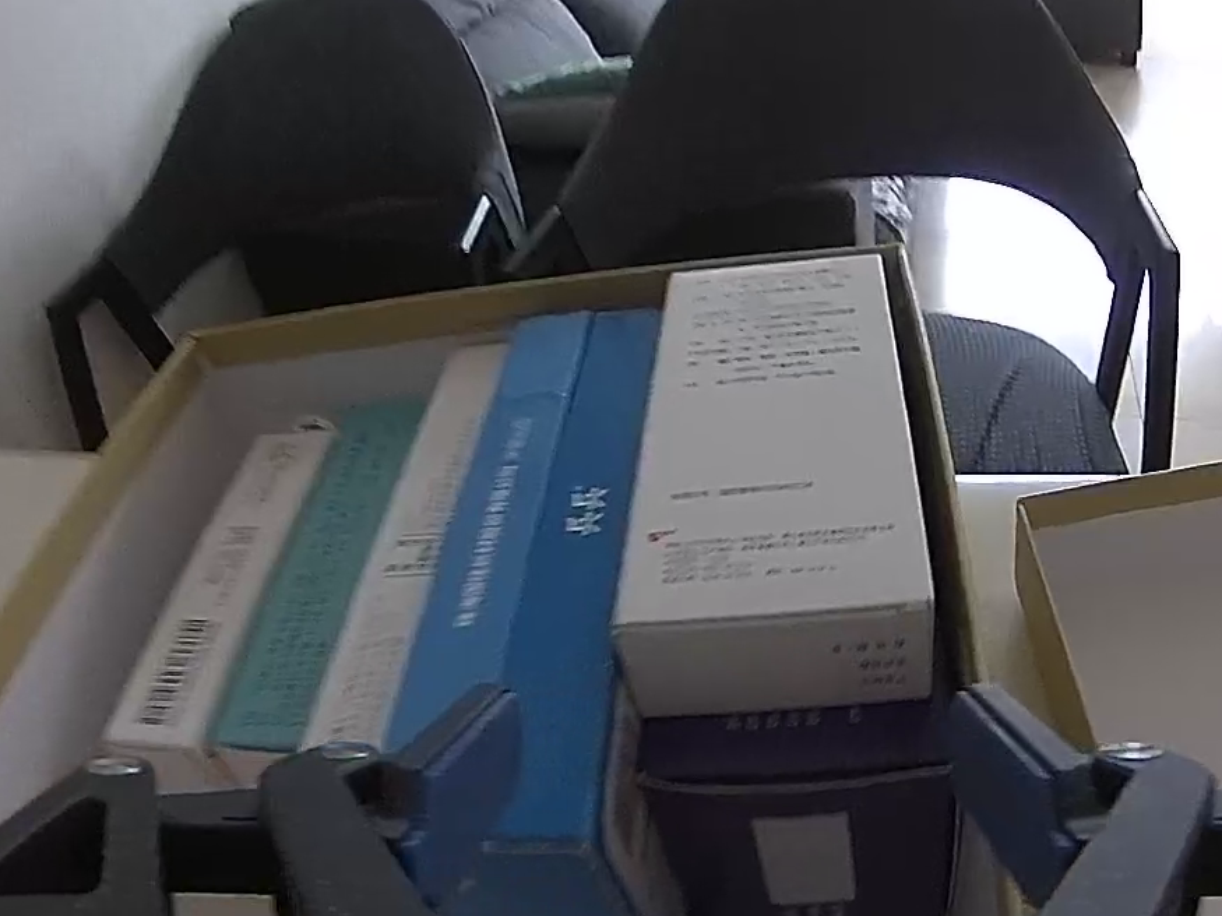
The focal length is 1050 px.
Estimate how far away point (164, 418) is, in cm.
30.7
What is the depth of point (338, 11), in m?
0.953
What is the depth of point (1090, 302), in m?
1.776
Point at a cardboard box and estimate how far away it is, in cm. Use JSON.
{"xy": [777, 578], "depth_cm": 20.4}
